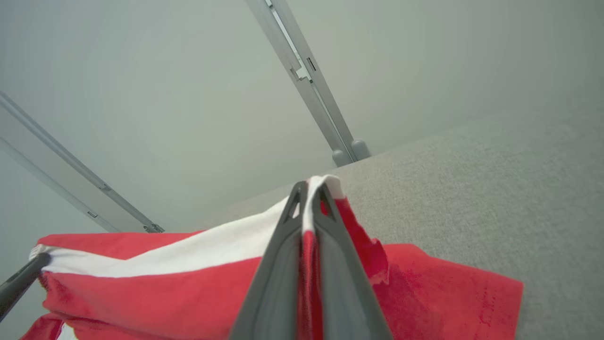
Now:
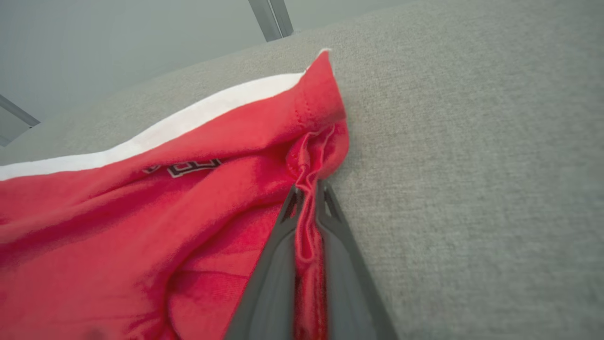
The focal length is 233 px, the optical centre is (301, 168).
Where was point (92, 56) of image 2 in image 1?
[201, 173]
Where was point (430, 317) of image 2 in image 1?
out of view
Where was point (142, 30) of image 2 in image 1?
[239, 153]
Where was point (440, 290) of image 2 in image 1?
out of view
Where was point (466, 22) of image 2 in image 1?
[510, 159]
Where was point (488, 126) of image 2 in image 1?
[544, 256]
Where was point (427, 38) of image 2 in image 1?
[481, 175]
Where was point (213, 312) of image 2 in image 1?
out of view
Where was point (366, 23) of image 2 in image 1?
[427, 159]
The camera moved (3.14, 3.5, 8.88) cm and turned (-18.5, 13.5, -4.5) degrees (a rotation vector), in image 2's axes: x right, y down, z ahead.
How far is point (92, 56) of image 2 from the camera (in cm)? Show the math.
In image 1: (201, 173)
Lens distortion: too large to triangulate
Depth by eye ≈ 62.0 cm
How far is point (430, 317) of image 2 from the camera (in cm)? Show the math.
In image 1: out of view, so can't triangulate
Depth by eye ≈ 7.8 cm
